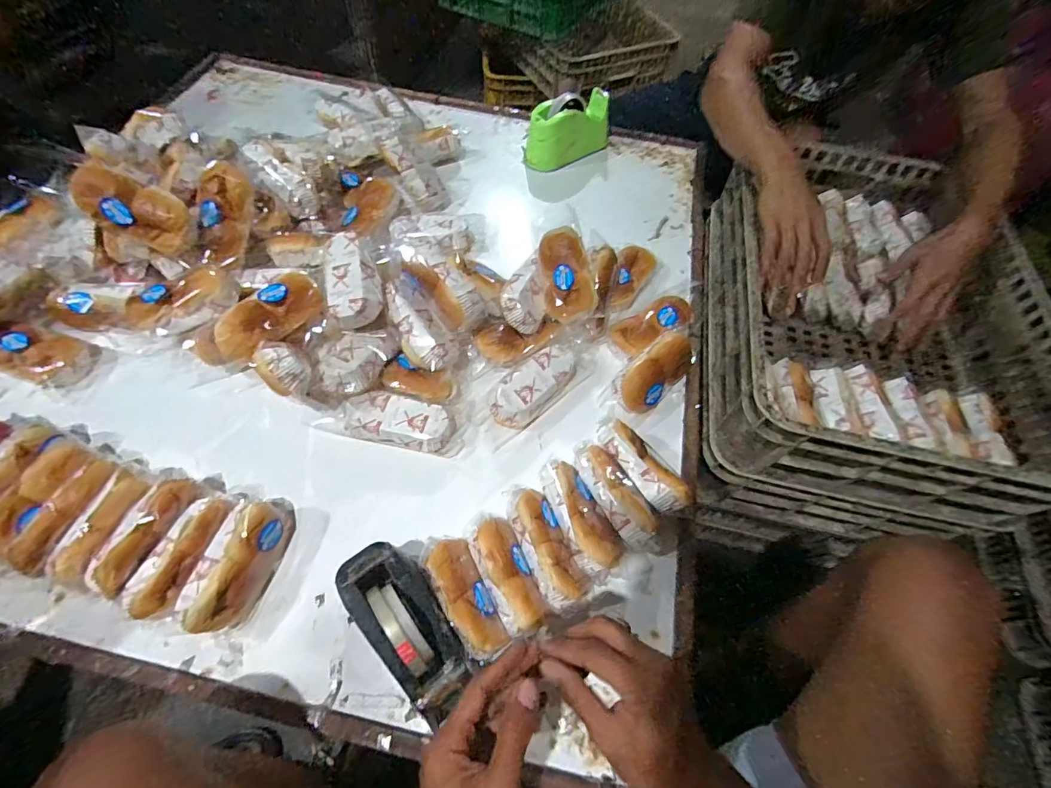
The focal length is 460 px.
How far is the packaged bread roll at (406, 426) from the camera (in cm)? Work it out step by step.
Opposite edges: (341, 407), (456, 432)
Actual size: about 16.3 cm
Size in the image = sqrt((456 - 341)^2 + (432 - 407)^2) = 118 px
Depth = focal length * actual size / size in the image = 460 * 16.3 / 118 = 63.5 cm
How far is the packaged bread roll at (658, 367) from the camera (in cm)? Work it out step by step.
Opposite edges: (689, 336), (622, 407)
Actual size: about 14.6 cm
Size in the image = sqrt((689 - 622)^2 + (407 - 336)^2) = 98 px
Depth = focal length * actual size / size in the image = 460 * 14.6 / 98 = 68.5 cm
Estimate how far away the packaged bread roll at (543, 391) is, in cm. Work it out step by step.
Opposite edges: (493, 445), (593, 358)
Actual size: about 19.2 cm
Size in the image = sqrt((593 - 493)^2 + (445 - 358)^2) = 133 px
Depth = focal length * actual size / size in the image = 460 * 19.2 / 133 = 66.4 cm
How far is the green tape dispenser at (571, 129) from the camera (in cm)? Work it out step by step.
Opposite edges: (523, 147), (608, 112)
Actual size: about 19.6 cm
Size in the image = sqrt((608 - 523)^2 + (147 - 112)^2) = 92 px
Depth = focal length * actual size / size in the image = 460 * 19.6 / 92 = 98.0 cm
